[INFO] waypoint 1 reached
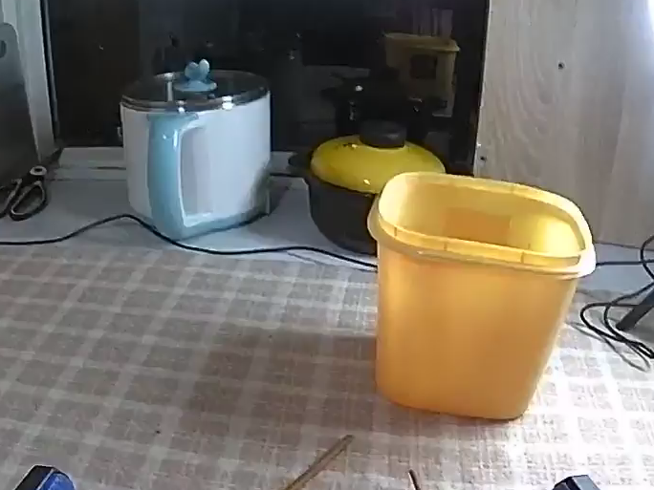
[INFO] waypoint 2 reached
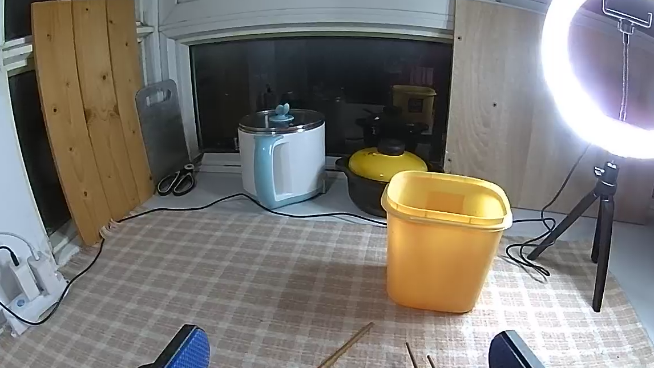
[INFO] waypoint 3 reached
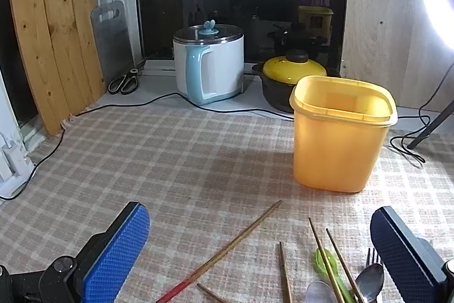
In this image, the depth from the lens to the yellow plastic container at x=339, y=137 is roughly 13.4 inches.
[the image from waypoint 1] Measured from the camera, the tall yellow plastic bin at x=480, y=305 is 13.6 inches away.
